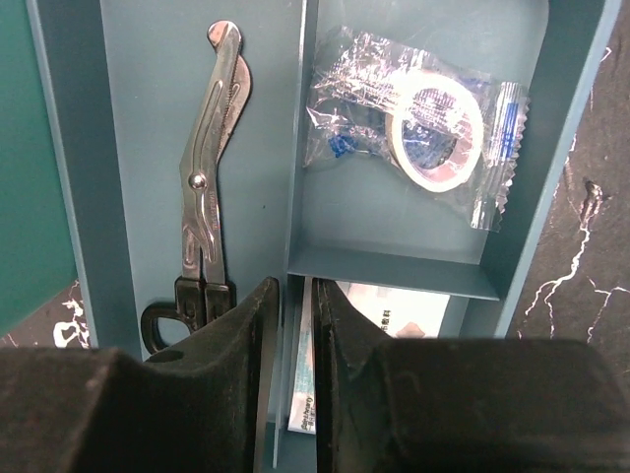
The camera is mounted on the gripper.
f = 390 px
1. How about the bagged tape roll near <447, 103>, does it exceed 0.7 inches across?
Yes.
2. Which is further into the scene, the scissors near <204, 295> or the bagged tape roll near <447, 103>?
scissors
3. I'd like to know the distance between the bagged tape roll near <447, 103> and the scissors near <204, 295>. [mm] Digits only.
120
